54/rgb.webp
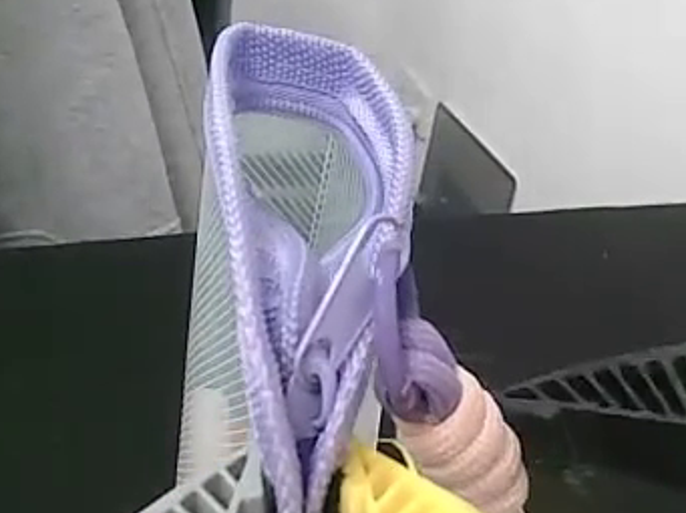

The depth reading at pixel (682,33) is 95.4 cm.
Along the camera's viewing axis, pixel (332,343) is 13.4 cm out.
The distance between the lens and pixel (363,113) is 16.4 cm.
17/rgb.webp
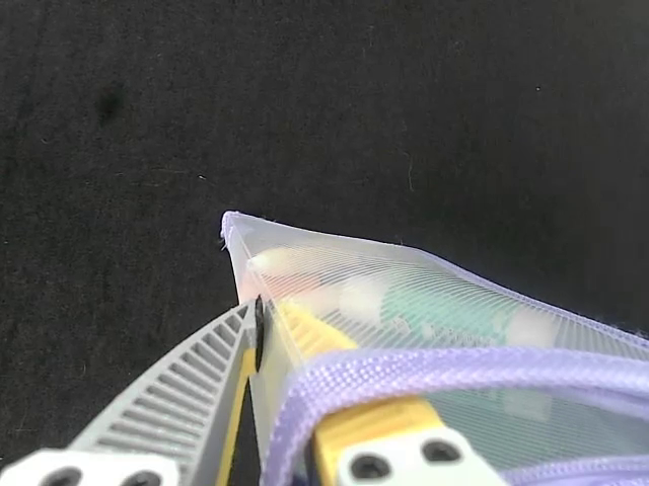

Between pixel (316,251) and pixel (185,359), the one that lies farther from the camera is pixel (316,251).
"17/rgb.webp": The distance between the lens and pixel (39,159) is 25.0 cm.
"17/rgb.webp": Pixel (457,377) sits 9.8 cm from the camera.
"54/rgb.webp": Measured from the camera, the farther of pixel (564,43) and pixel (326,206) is pixel (564,43).
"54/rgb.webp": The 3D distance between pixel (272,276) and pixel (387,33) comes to 146.2 cm.
